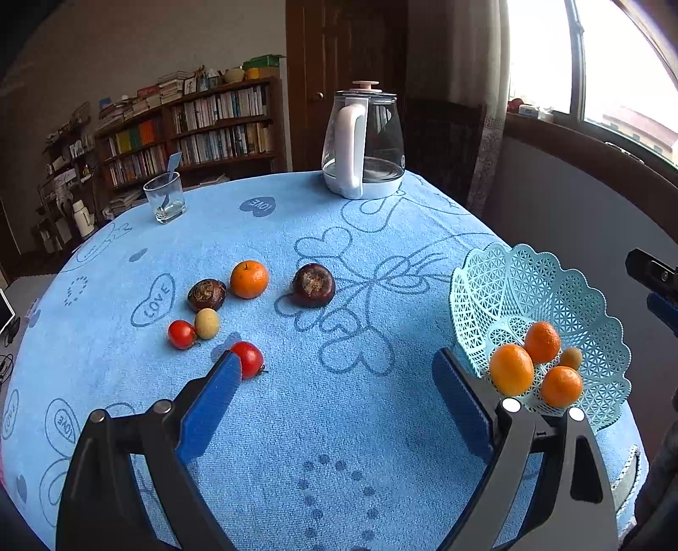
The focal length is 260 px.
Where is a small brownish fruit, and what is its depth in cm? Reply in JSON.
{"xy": [314, 288], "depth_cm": 24.4}
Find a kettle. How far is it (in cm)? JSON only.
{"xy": [363, 155], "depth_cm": 38.1}
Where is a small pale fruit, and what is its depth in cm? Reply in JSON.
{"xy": [206, 324], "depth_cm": 21.0}
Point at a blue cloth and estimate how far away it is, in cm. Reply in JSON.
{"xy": [342, 448], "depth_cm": 15.0}
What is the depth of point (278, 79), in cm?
129.7
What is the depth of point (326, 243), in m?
0.324
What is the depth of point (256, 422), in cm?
16.2
